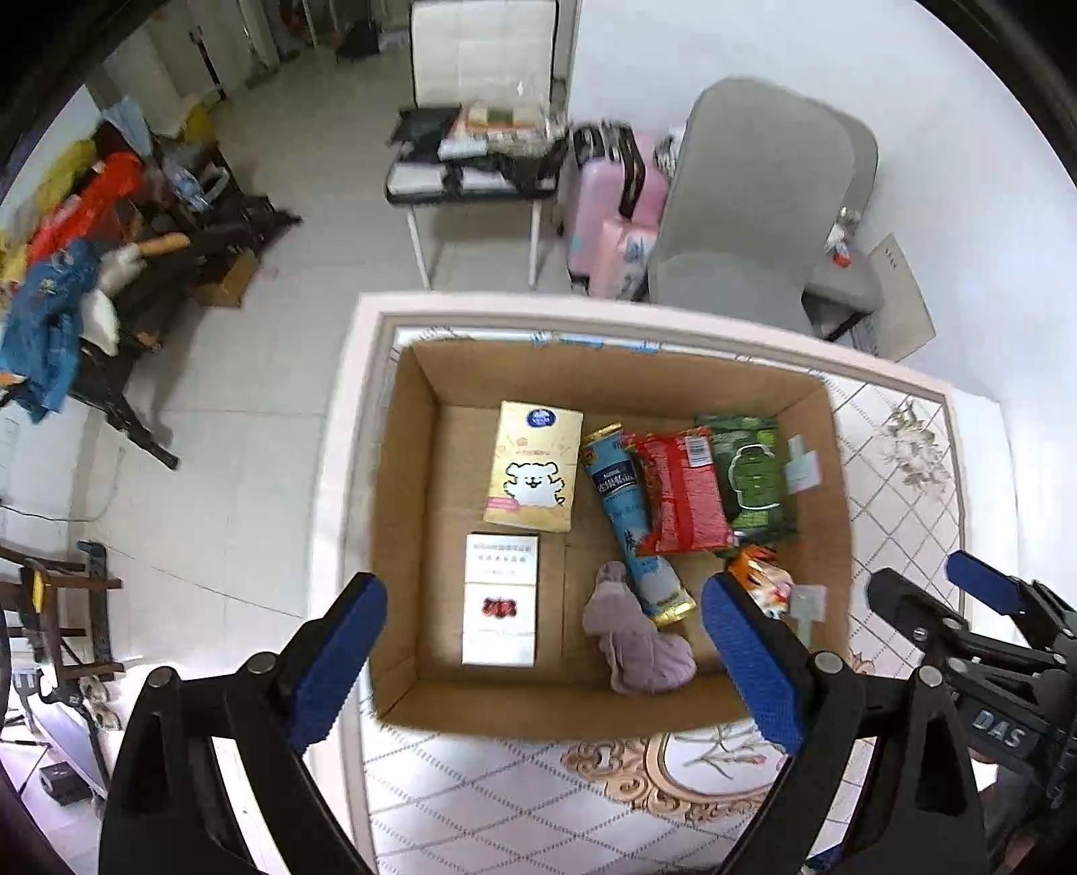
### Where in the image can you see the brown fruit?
There isn't a brown fruit in this view.

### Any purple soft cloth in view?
yep

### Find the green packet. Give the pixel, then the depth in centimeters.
(754, 478), 31 centimetres

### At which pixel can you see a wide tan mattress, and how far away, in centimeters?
I don't see the wide tan mattress anywhere in the frame.

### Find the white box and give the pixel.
(502, 600)

